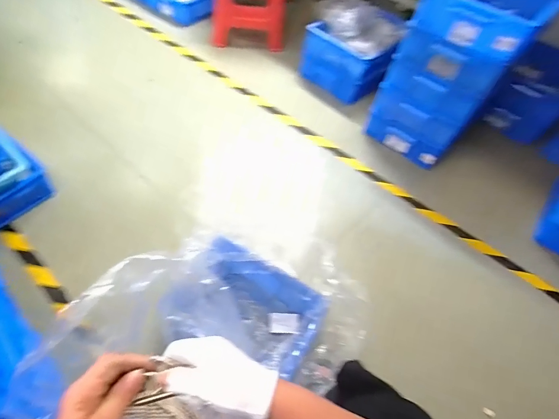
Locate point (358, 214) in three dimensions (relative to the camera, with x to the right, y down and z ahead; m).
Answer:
(0.273, 0.024, 1.296)

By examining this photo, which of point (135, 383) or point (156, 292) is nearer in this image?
point (135, 383)

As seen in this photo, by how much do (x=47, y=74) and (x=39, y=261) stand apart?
1118 mm

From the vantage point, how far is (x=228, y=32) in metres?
1.62

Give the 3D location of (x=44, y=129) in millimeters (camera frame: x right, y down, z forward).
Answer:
(-1154, -388, 1570)

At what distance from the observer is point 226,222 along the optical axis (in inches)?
42.65

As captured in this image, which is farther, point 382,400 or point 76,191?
point 76,191

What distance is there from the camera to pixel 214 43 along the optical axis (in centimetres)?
165.3

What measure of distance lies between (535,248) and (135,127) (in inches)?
51.75

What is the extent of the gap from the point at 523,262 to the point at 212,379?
1.21 meters

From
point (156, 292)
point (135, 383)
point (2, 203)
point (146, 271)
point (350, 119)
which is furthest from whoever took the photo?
point (350, 119)

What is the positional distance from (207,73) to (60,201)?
84.3cm

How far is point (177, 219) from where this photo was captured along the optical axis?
1.06 metres

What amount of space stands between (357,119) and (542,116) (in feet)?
2.03

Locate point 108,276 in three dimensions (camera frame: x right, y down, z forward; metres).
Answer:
(-0.251, 0.098, 0.466)

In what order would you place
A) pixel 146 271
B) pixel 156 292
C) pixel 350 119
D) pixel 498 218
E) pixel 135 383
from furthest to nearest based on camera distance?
pixel 350 119
pixel 498 218
pixel 156 292
pixel 146 271
pixel 135 383

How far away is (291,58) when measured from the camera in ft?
5.42

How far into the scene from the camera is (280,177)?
1078mm

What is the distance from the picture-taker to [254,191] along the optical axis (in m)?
1.09

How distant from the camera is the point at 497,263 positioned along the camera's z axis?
1191mm

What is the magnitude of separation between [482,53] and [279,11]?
906mm

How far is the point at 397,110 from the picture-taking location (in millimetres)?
1282

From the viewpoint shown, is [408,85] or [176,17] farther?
[176,17]
